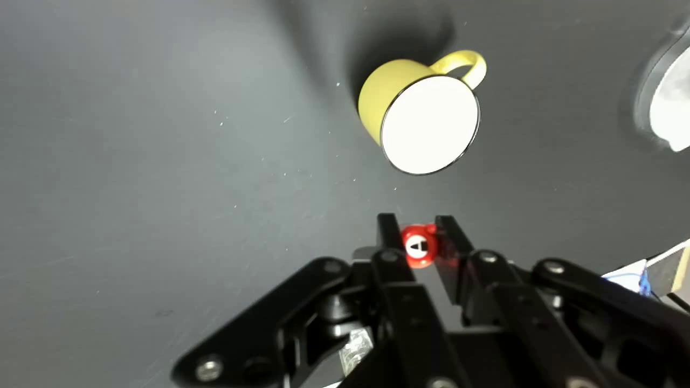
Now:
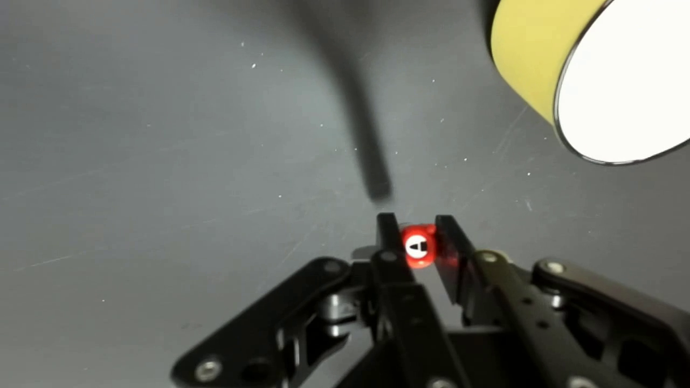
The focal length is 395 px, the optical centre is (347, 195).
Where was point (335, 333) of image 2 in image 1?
on the gripper
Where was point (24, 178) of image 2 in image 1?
[59, 197]
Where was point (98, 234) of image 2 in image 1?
[104, 237]
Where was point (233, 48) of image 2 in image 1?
[210, 113]
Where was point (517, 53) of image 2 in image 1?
[369, 118]
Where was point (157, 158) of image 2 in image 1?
[154, 181]
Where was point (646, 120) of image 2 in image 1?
[429, 151]
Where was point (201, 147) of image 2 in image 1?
[185, 174]
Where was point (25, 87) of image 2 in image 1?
[75, 137]
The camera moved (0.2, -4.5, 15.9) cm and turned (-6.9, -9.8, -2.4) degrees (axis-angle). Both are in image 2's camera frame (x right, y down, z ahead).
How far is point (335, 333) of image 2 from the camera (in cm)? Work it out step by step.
Match in image 1: it moves with the camera, so can't triangulate
Depth by eye ≈ 12.1 cm
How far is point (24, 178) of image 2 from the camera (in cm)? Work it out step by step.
Match in image 1: (59, 197)
Lens distortion: small
With the camera's turn undone = (59, 197) rotated by (6.9, 9.8, 2.4) degrees = (151, 142)
Shift in x = 151 − 24 = 127 px
Pixels from centre = 151 − 347 = -196 px
Depth = (focal length × move right − pixels from centre × move ahead) / shift = (395 × 0.2 − (-196) × 15.9) / 127 = (79 − (-3116.4)) / 127 = 3195.4 / 127 = 25.2 cm
